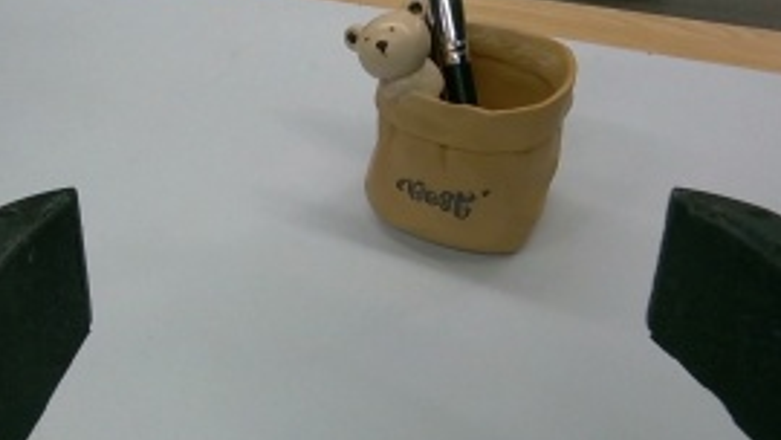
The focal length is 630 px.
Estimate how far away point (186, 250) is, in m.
0.29
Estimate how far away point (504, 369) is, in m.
0.23
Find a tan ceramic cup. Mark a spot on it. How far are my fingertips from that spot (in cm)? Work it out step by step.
Where the fingertips would meet: at (360, 209), depth ~ 11.2 cm
Tan ceramic cup: at (464, 166), depth ~ 24.1 cm
Ahead = object depth - fingertip depth = 24.1 - 11.2 = 12.9 cm
Right of the fingertips ~ 5.0 cm
Down from the fingertips ~ -0.9 cm
Straight-line distance = sqrt(ahead**2 + right**2 + down**2) = sqrt(12.9**2 + 5.0**2 + (-0.9)**2) = 13.9 cm
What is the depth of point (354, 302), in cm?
26.0
